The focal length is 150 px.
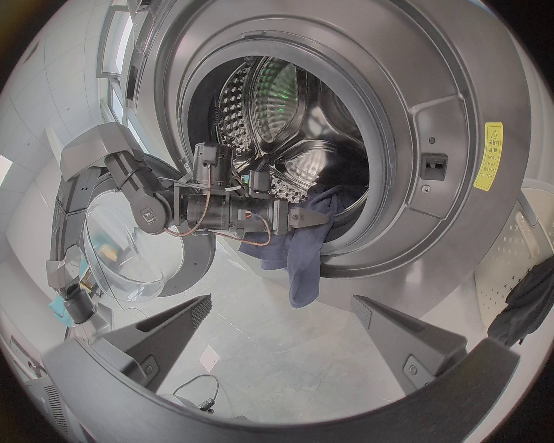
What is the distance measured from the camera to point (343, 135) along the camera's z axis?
0.34 meters

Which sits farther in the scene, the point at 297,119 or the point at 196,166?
the point at 297,119

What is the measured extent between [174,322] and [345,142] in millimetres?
461

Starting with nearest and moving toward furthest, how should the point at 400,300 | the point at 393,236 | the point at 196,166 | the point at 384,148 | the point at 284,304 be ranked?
the point at 384,148 → the point at 393,236 → the point at 196,166 → the point at 400,300 → the point at 284,304

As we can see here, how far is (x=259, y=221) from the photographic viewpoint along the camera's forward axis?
0.674 ft

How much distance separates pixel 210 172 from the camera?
0.558 ft

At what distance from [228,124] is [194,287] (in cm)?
83.3

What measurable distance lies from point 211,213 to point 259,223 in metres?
0.07

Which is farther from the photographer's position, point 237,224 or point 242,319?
point 242,319

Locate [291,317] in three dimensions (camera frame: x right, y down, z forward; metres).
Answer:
(0.048, 0.335, 0.464)

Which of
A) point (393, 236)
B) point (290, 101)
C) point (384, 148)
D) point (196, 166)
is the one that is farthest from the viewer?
point (290, 101)

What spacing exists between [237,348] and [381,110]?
2.243 ft

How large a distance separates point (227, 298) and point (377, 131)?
74.7 centimetres

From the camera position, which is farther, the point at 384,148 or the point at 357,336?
the point at 357,336

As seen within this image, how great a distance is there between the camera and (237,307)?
0.57m

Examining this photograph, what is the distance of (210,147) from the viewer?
0.16m

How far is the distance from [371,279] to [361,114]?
23.8 cm

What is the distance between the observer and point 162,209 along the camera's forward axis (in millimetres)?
159

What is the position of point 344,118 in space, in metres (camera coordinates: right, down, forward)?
(0.161, -0.251, 0.300)

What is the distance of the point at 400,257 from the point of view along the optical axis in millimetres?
156

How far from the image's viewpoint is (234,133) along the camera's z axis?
1.434 feet

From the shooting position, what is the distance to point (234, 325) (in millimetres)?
510

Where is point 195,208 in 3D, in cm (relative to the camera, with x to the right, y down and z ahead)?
(-10.6, -1.7, 17.8)
